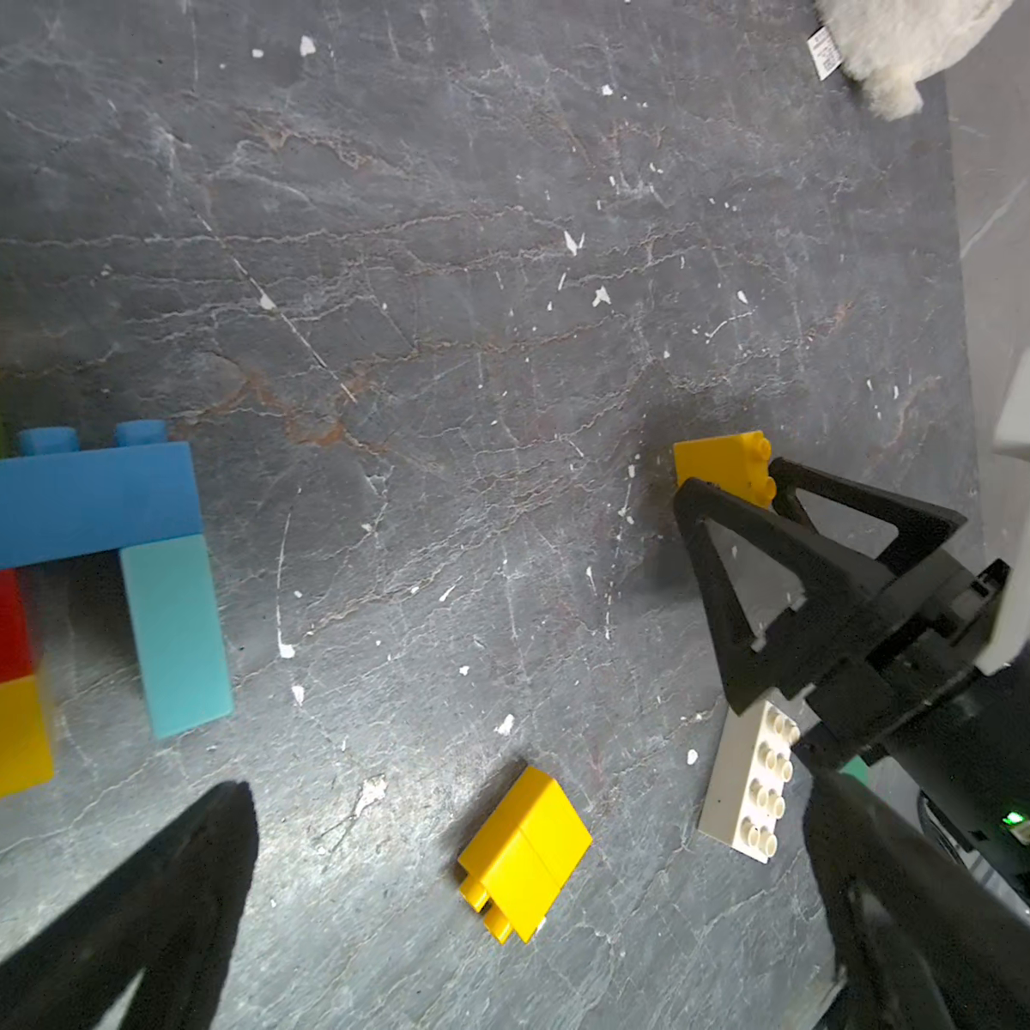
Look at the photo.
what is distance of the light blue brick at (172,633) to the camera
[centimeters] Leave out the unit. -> 12.1
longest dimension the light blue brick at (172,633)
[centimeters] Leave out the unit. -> 3.8
